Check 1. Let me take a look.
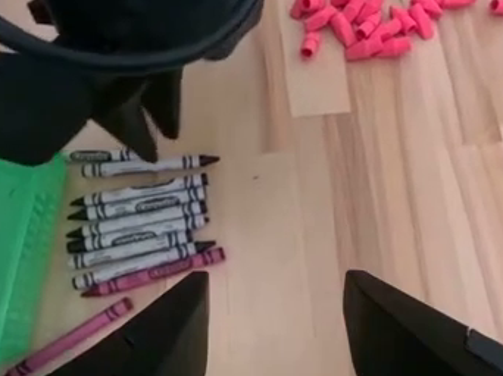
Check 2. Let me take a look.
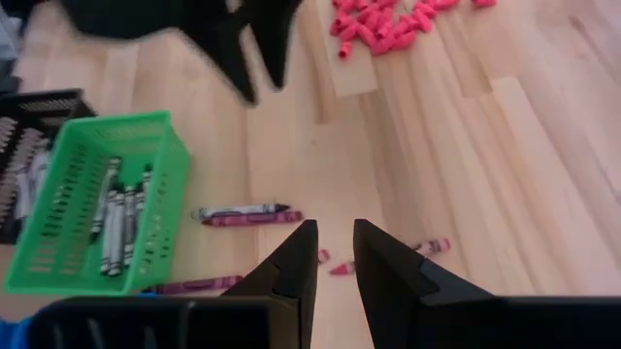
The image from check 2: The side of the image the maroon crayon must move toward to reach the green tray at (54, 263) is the left.
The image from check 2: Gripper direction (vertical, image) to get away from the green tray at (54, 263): up.
